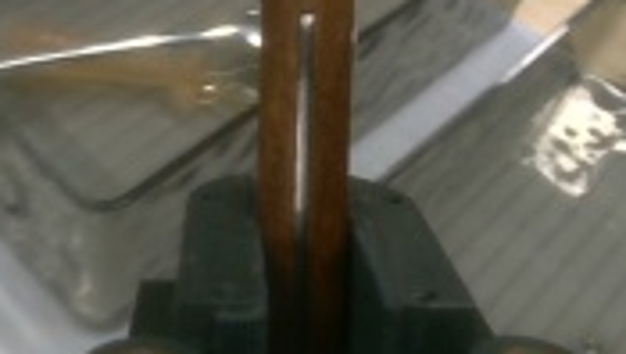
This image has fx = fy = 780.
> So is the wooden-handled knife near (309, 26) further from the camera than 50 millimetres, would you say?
yes
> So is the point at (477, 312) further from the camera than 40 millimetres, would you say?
yes
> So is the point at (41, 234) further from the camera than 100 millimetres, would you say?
yes
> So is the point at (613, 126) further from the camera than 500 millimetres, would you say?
no
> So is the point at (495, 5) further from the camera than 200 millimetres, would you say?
yes
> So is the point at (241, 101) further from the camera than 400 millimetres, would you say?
no
